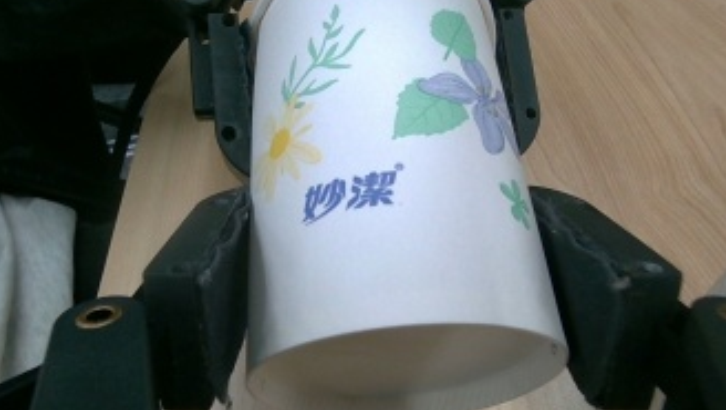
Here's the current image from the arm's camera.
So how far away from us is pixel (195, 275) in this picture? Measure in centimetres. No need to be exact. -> 7 cm.
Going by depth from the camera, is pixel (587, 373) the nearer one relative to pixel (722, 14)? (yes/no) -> Yes.
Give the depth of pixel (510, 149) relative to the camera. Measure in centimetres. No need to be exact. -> 9 cm.
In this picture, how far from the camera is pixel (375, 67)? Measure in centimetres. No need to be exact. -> 8 cm.
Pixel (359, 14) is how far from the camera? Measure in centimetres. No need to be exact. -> 9 cm.
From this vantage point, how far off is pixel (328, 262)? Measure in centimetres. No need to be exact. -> 7 cm.
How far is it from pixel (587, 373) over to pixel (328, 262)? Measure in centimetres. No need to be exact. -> 4 cm.
